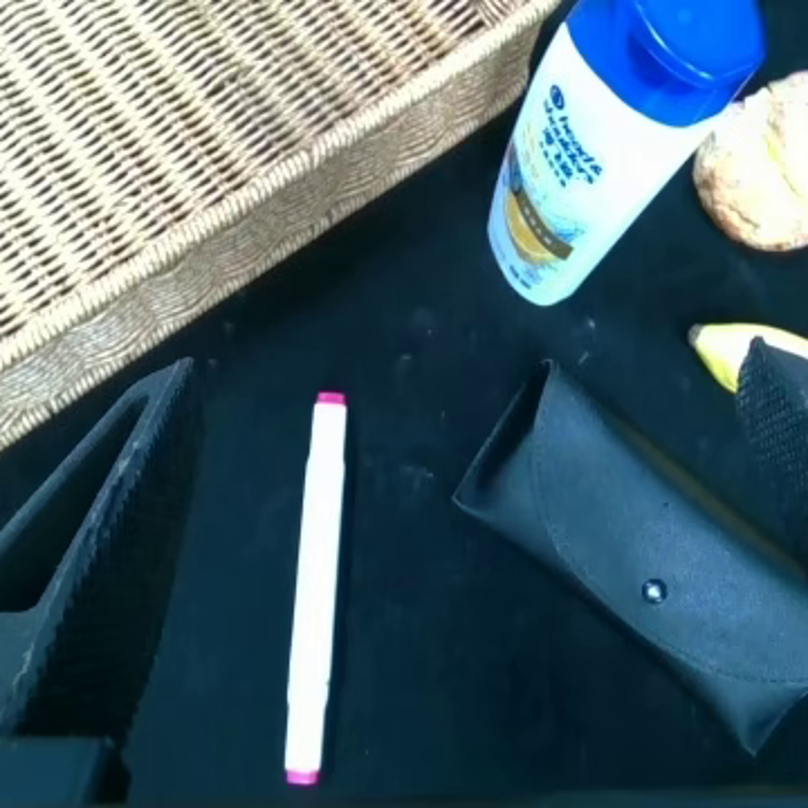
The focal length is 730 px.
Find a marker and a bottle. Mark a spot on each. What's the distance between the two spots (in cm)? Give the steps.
Marker: pixel (315, 613), depth ≈ 28.9 cm
Bottle: pixel (654, 59), depth ≈ 17.9 cm
Difference across the image ≈ 19.6 cm
Depth difference = 28.9 - 17.9 = 11.0 cm
Total distance = sqrt(difference across the image^2 + depth difference^2) = sqrt(19.6^2 + 11.0^2) = 22.5 cm
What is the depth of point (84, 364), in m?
0.287
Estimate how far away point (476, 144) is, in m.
0.347
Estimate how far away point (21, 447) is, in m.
0.302
